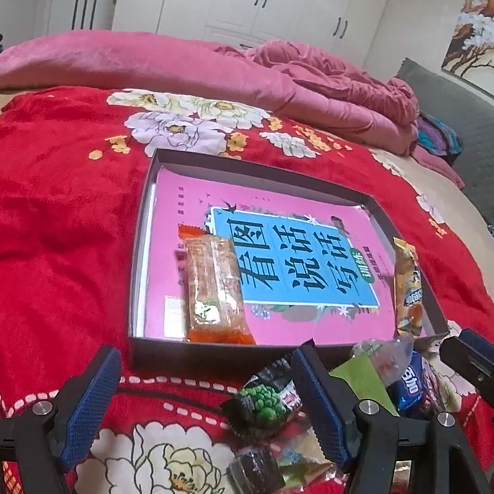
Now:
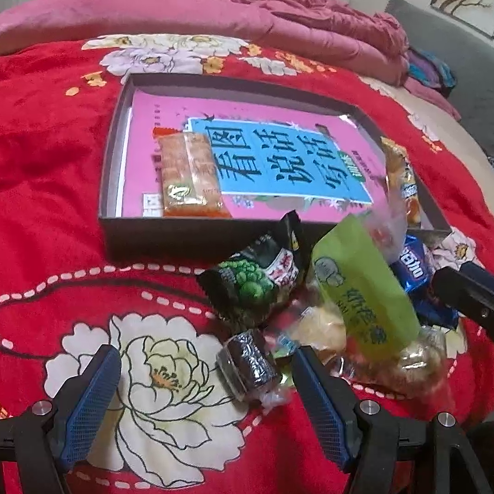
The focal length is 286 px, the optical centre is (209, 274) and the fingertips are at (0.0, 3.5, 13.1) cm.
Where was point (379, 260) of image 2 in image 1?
[381, 389]
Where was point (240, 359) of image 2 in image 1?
[251, 472]
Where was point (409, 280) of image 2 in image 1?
[405, 396]
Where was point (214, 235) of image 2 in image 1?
[235, 356]
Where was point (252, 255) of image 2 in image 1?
[269, 378]
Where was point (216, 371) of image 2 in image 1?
[227, 475]
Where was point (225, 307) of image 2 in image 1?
[241, 426]
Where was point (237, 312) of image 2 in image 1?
[251, 430]
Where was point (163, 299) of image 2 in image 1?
[183, 410]
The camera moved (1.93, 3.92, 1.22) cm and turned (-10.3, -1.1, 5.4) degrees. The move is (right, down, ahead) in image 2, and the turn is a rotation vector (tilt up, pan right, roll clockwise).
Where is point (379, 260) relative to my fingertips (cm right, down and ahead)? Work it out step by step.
In image 1: (381, 389)
Lens distortion: too large to triangulate
Depth ≈ 12.3 cm
Right of the camera ≈ 8.4 cm
Down from the camera ≈ -0.7 cm
From the fingertips = (right, down, depth) - fingertips = (8.4, -0.7, 12.3) - (0.0, 3.5, 13.1) = (8.4, -4.2, -0.8) cm
Between the fingers? no
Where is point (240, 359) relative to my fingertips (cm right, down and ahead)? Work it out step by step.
In image 1: (251, 472)
Lens distortion: too large to triangulate
Depth ≈ 12.8 cm
Right of the camera = (x - centre x) · depth / focal length = (240 - 209) · 12.8 / 286 = 1.4 cm
Down from the camera = (y - centre y) · depth / focal length = (359 - 274) · 12.8 / 286 = 3.8 cm
From the fingertips = (right, down, depth) - fingertips = (1.4, 3.8, 12.8) - (0.0, 3.5, 13.1) = (1.4, 0.3, -0.3) cm
Between the fingers? yes
